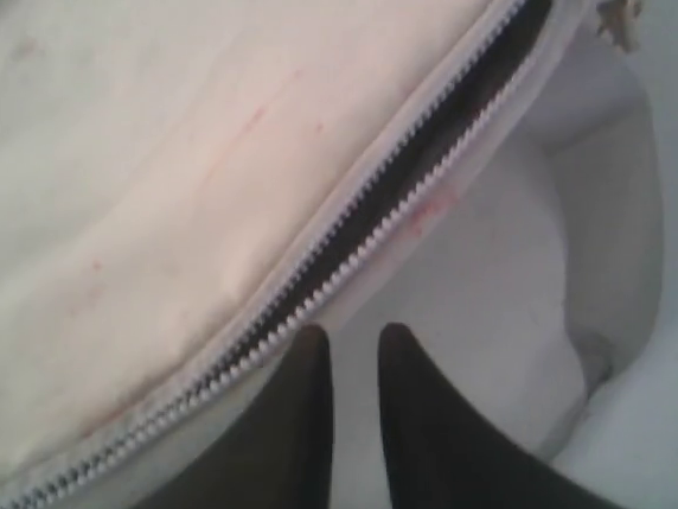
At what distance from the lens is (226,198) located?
0.178 metres

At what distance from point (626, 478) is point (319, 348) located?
0.181 m

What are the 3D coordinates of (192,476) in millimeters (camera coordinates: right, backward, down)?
(-17, -71, 26)

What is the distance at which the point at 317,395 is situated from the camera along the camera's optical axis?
9.3cm

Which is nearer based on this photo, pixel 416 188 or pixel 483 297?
pixel 416 188

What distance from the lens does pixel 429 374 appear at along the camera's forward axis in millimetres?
95

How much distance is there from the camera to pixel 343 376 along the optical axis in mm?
268

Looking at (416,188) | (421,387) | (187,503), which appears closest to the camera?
(187,503)

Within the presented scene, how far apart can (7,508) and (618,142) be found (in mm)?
249

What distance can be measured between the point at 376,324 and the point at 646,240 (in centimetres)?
11.5

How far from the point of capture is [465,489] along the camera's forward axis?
0.214 feet

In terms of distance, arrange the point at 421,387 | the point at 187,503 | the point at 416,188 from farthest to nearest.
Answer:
the point at 416,188, the point at 421,387, the point at 187,503

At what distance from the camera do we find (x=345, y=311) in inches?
6.30

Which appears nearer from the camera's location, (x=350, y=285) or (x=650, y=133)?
(x=350, y=285)

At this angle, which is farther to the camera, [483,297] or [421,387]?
[483,297]

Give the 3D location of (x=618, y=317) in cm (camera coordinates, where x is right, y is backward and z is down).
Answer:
(11.0, -23.4, 2.5)

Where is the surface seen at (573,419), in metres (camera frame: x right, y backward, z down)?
(0.093, -0.237, 0.065)

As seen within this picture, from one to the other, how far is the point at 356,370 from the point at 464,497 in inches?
8.04

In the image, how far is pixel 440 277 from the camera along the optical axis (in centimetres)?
25.7

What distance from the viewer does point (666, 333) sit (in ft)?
0.749

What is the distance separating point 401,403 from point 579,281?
0.575 ft

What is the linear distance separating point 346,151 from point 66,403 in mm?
115

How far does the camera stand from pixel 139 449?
6.65 inches
